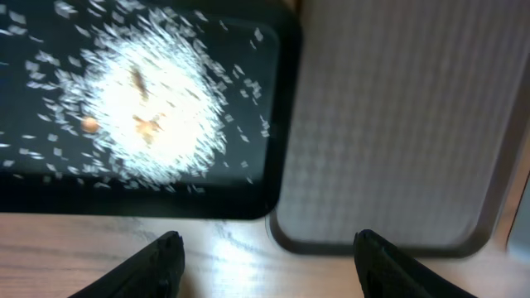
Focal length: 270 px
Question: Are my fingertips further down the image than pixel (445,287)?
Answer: no

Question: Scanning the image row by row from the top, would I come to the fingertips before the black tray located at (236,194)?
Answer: no

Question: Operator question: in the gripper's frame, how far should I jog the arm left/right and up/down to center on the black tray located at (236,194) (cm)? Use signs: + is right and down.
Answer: -3.1, 9.1

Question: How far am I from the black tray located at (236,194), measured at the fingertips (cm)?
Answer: 18.4

